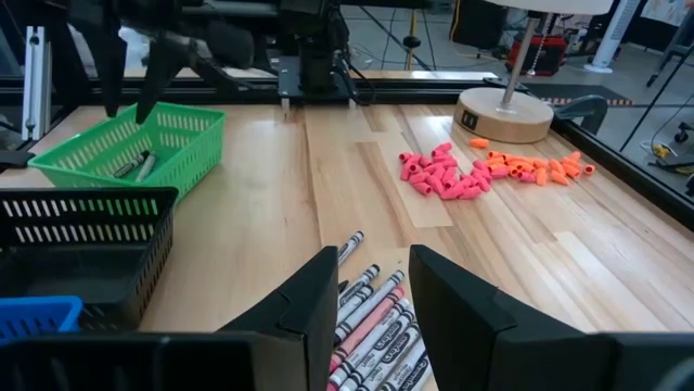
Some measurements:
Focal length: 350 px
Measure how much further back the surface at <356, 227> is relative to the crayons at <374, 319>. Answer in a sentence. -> It's 8.9 cm deeper.
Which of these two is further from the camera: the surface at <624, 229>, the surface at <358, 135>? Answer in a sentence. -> The more distant is the surface at <358, 135>.
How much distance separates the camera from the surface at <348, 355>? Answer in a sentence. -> It's 22.9 cm away.
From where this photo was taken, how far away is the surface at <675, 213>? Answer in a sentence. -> The camera is 38.0 cm from the surface at <675, 213>.
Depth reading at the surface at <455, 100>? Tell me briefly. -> Roughly 60.9 cm from the viewpoint.
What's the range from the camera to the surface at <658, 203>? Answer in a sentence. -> The depth is 39.7 cm.
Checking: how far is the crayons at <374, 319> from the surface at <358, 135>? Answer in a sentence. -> That's roughly 30.2 cm.
